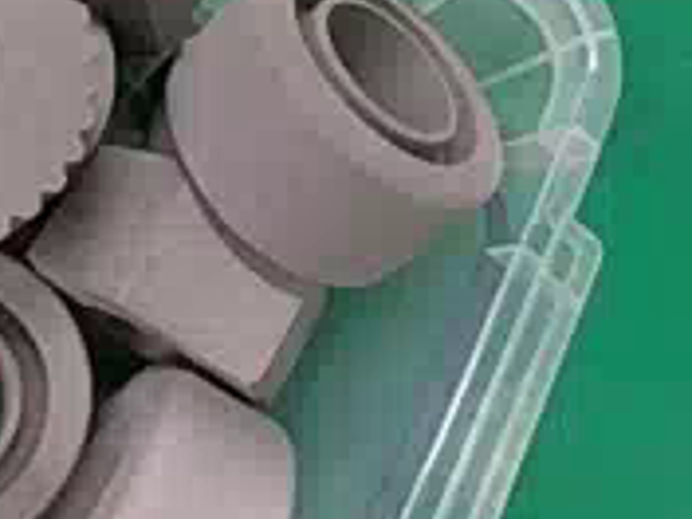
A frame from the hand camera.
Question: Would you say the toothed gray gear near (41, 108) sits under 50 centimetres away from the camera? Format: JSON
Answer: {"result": true}

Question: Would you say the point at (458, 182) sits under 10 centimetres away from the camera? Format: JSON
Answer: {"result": false}

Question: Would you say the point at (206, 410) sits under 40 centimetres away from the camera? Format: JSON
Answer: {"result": true}

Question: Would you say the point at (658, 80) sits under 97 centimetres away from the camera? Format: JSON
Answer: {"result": true}

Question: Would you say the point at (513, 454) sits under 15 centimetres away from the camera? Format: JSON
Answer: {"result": false}

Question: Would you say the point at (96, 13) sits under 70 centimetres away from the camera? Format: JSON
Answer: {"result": true}

